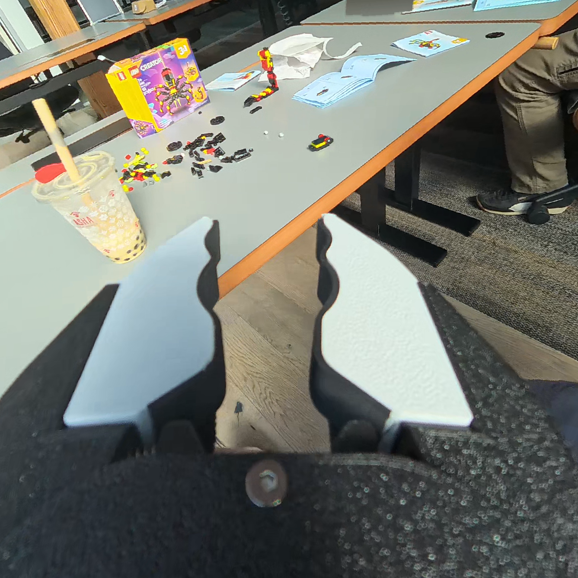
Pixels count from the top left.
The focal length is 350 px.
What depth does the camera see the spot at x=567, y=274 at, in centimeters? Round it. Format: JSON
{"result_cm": 114}
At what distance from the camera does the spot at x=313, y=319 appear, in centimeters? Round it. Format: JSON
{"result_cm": 120}
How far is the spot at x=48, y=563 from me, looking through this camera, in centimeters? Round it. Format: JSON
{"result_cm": 5}
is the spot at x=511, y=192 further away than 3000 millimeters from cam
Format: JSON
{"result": false}
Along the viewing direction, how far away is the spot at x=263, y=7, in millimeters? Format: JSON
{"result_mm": 2370}
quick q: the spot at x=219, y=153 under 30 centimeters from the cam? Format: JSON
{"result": false}
